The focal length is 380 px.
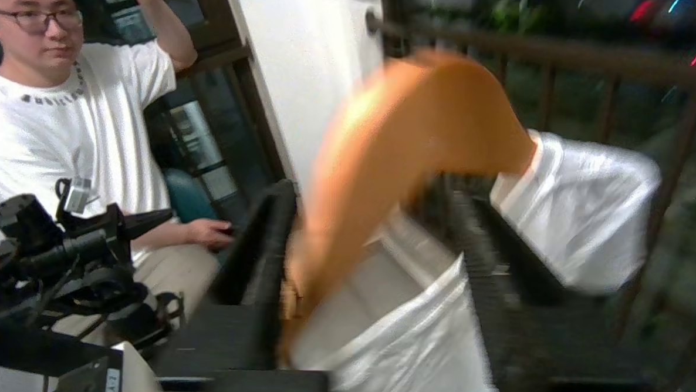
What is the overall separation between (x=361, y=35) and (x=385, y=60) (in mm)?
120

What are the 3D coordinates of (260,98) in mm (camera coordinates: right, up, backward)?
(-304, 338, -1328)

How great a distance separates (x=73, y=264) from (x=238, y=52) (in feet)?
2.811

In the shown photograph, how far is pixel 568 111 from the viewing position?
750 mm

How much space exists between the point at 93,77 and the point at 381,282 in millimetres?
1295

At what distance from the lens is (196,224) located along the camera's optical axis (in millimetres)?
1090

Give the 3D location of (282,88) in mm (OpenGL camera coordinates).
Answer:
(-226, 372, -1331)

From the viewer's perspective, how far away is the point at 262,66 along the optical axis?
126.5 centimetres

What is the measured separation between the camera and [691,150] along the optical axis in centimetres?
58.5

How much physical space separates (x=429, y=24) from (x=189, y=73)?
2.343 ft

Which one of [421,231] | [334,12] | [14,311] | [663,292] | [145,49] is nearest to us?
[14,311]

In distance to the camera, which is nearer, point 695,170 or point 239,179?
point 695,170

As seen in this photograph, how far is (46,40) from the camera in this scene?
0.774m

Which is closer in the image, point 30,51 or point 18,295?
point 18,295

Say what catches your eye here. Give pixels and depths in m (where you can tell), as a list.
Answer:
- blurred hanger (411, 126)
- seated person (66, 126): 0.869 m

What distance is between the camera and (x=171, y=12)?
3.216 feet

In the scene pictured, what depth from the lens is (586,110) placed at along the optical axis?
71.3 cm

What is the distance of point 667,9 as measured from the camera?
575mm
